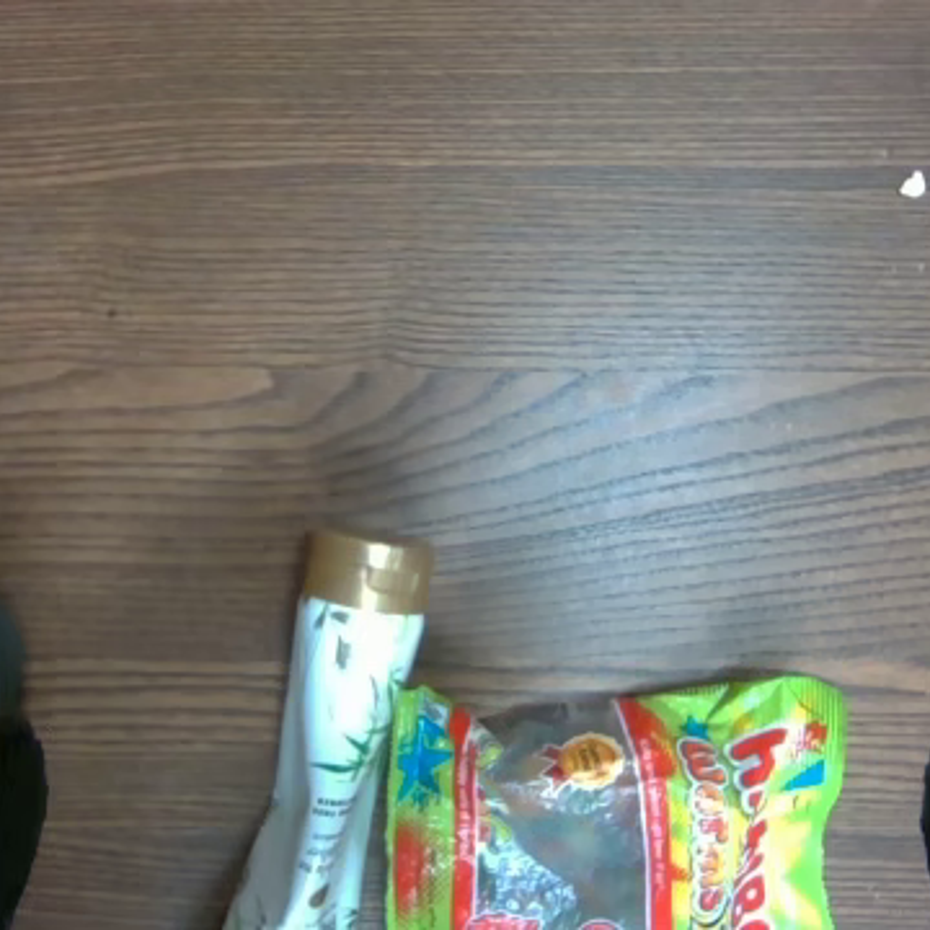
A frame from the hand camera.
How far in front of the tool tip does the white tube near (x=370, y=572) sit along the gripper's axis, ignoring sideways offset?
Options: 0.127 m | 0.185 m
0.185 m
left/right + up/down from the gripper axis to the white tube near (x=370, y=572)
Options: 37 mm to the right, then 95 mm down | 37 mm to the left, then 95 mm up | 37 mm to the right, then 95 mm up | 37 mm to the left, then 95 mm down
37 mm to the left, then 95 mm down
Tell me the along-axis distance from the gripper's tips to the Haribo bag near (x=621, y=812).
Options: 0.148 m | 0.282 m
0.148 m
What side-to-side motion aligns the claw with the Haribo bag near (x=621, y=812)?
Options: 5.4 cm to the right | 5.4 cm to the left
5.4 cm to the right
